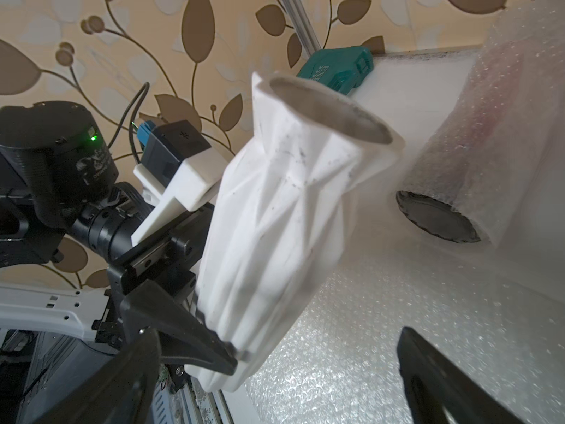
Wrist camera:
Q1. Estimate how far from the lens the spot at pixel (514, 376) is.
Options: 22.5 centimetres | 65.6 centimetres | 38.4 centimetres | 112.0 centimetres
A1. 22.5 centimetres

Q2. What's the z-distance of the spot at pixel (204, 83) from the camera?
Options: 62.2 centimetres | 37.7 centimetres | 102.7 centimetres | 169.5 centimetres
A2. 62.2 centimetres

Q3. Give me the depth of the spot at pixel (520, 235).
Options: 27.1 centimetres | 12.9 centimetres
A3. 27.1 centimetres

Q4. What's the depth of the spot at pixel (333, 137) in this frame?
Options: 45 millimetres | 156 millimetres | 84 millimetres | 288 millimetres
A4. 84 millimetres

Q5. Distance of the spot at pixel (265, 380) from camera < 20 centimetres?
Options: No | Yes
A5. No

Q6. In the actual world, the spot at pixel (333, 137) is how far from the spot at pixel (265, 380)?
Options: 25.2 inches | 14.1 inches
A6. 14.1 inches

